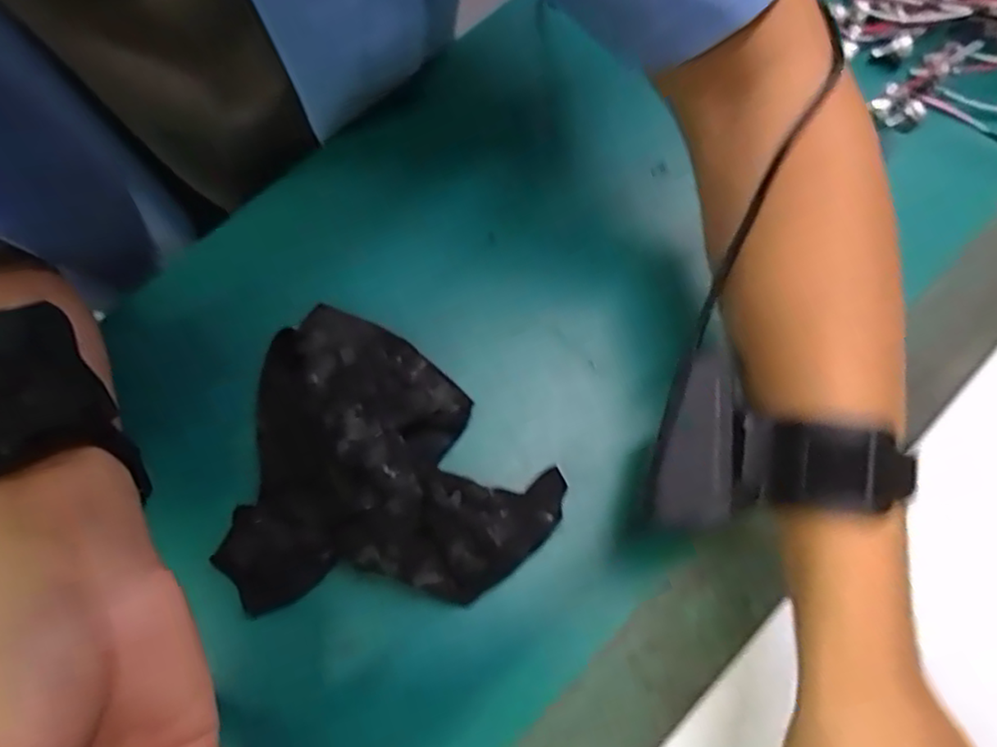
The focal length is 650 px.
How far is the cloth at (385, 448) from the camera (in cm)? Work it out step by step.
Edges: (232, 515), (562, 515)
Actual span ~ 15.8 cm
Span in the image = 562 - 232 = 330 px
Depth = focal length * actual span / span in the image = 650 * 15.8 / 330 = 31.1 cm
